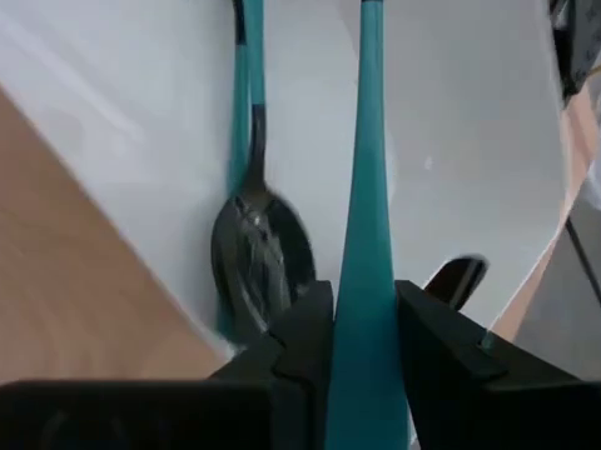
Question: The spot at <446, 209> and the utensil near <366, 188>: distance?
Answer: 3.9 in.

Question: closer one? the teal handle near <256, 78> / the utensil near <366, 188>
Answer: The utensil.

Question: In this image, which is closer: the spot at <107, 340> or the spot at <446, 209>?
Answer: The spot at <107, 340>.

